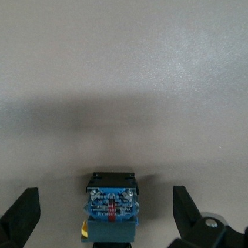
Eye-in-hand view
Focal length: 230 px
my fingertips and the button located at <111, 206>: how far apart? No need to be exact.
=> 2 centimeters, roughly.
